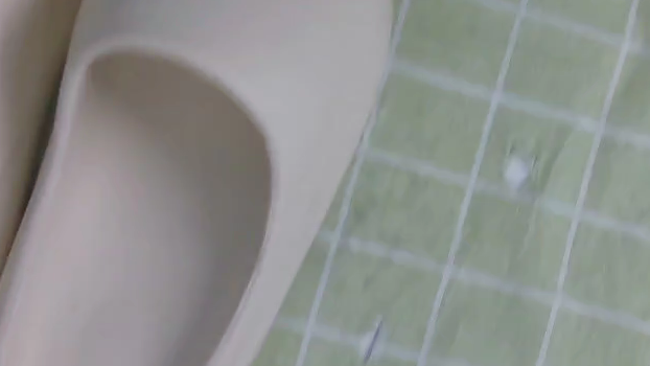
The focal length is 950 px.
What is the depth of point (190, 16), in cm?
30.9
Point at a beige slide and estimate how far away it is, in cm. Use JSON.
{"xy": [229, 49], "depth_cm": 30.9}
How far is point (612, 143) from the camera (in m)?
0.41
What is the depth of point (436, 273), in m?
0.40
